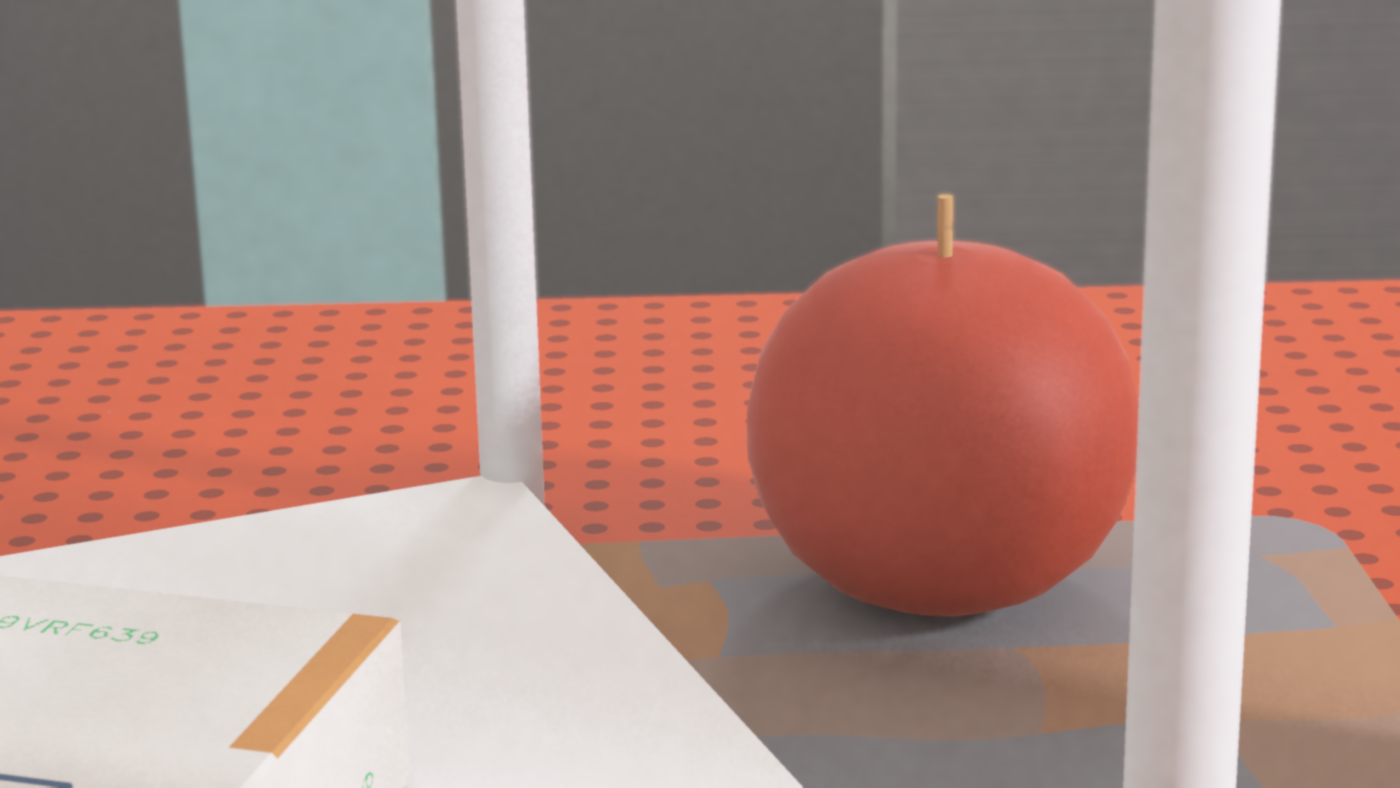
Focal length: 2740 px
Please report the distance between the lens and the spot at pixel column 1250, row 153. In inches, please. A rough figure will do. ~10 inches
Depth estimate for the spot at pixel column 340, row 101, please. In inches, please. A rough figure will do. ~93 inches
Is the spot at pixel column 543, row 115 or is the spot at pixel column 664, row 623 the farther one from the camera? the spot at pixel column 543, row 115
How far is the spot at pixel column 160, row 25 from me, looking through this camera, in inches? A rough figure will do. ~182 inches
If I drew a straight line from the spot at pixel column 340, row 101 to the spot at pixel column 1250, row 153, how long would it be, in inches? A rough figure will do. ~85 inches
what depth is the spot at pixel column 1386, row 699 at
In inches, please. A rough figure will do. ~17 inches
